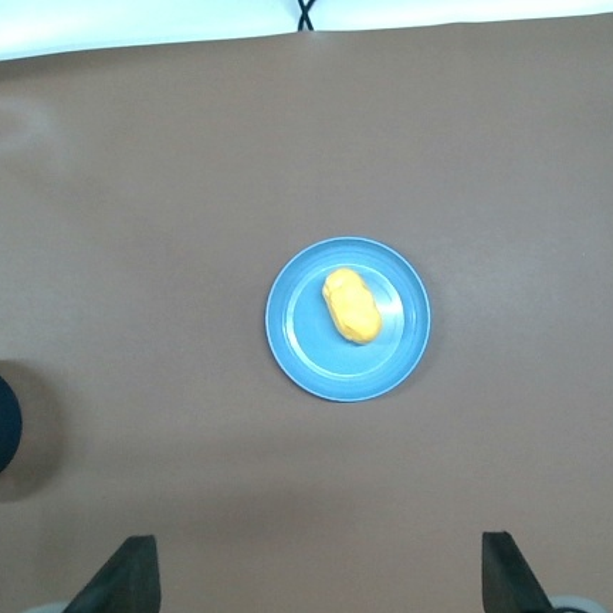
Would the round light-blue plate at column 339, row 369 make it through a 40 cm-wide passage?
a) No
b) Yes

b

Range to the round light-blue plate at column 339, row 369?
a) 137.5 cm
b) 67.1 cm
c) 32.8 cm

b

